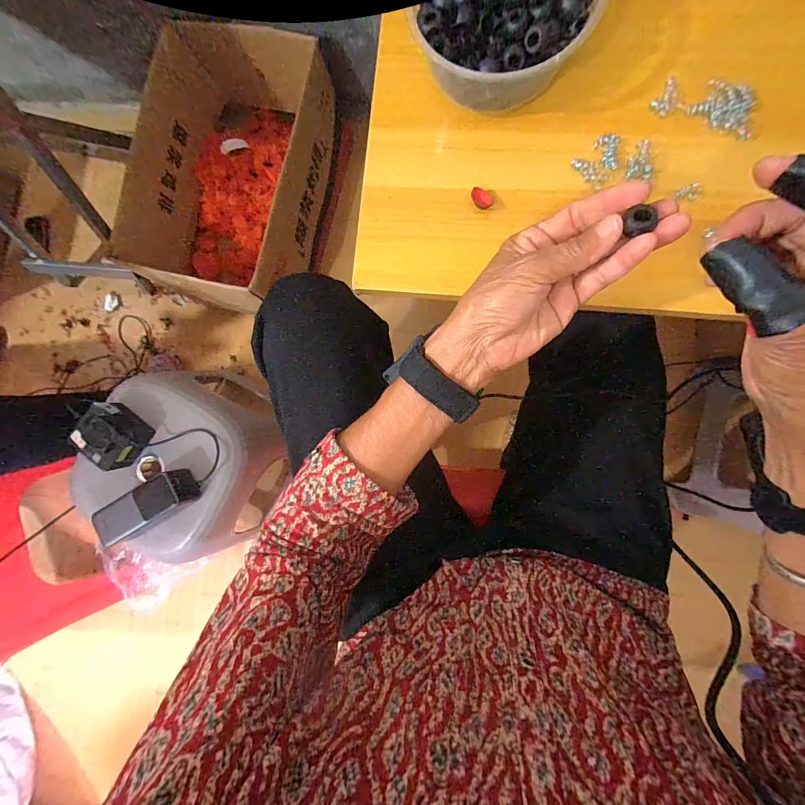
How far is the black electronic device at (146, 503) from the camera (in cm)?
50.7
